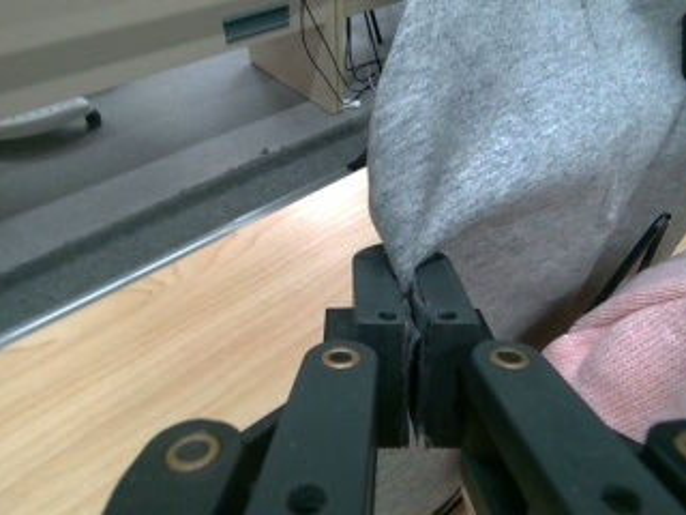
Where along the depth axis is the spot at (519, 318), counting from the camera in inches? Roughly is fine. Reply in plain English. Depth: 7 in.
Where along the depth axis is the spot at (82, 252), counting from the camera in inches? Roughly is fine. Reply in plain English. Depth: 47 in.
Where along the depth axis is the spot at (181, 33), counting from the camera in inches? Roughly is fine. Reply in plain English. Depth: 47 in.
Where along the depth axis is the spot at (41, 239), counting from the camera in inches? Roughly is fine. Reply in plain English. Depth: 49 in.
